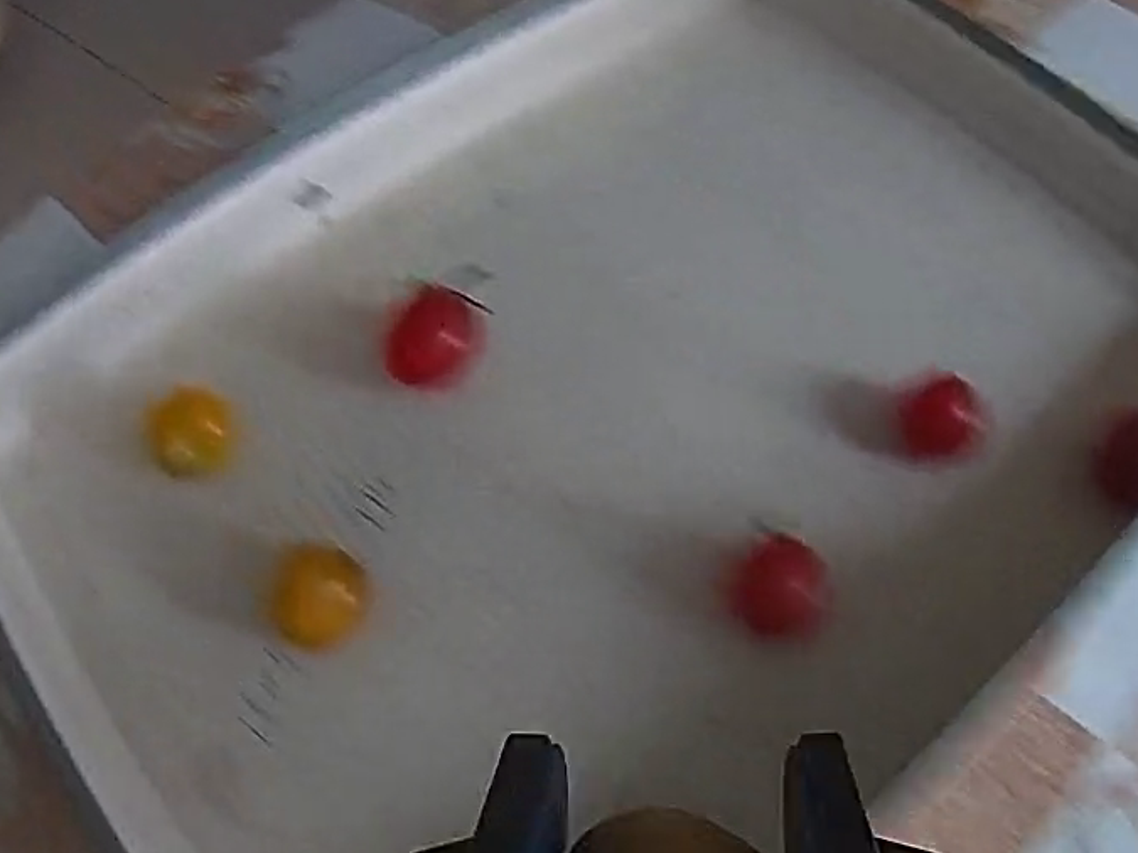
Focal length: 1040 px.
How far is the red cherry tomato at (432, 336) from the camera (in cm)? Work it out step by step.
Physical span ≈ 2.4 cm
Endpoints: (402, 383), (462, 293)
Span in the image = √((462 - 402)² + (383 - 293)²) = 108 px
Distance from the camera = focal length · physical span / span in the image = 1040 · 2.4 / 108 = 23.1 cm
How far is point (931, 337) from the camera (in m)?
0.252
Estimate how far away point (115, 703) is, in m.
0.200
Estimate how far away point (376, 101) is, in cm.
25.0
